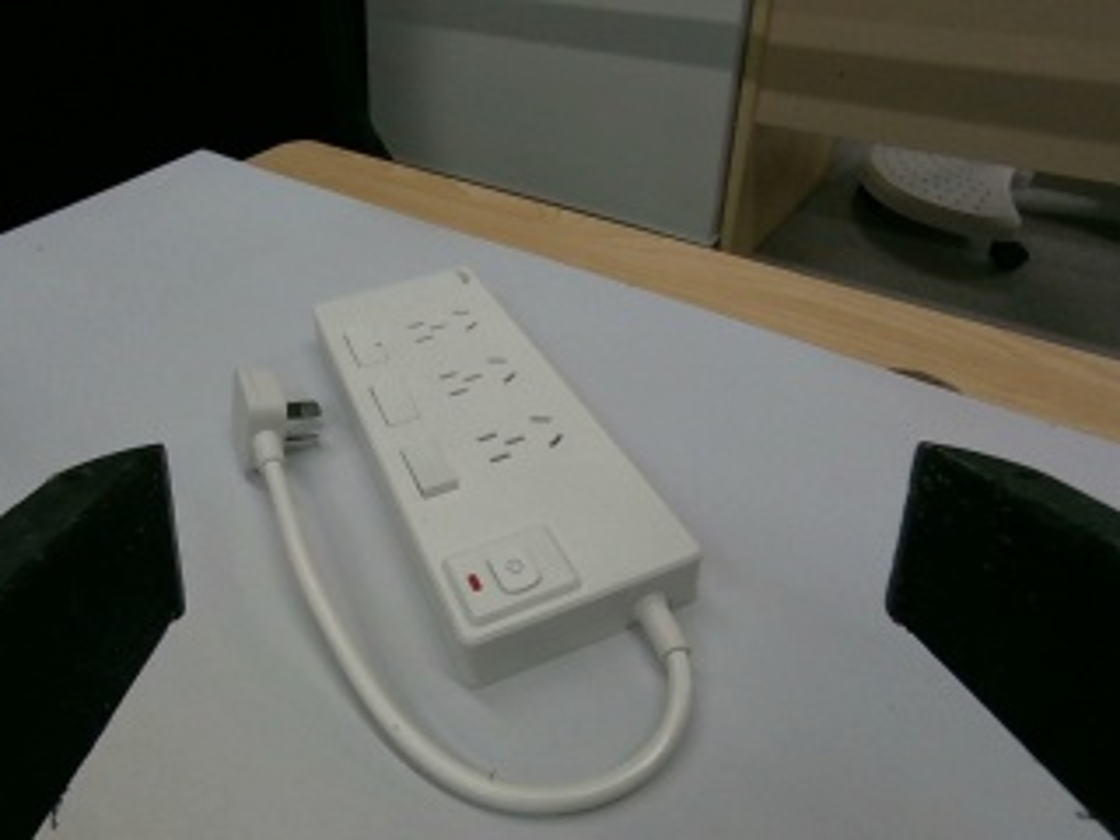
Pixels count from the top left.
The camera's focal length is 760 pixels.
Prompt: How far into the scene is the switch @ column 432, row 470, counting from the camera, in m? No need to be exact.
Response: 0.28 metres

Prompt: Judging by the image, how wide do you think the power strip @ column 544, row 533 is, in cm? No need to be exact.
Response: 9 centimetres

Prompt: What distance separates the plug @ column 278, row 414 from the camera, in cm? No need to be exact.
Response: 31 centimetres

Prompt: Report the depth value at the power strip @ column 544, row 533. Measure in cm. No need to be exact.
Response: 26 centimetres

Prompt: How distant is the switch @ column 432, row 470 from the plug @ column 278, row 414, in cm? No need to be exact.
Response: 7 centimetres

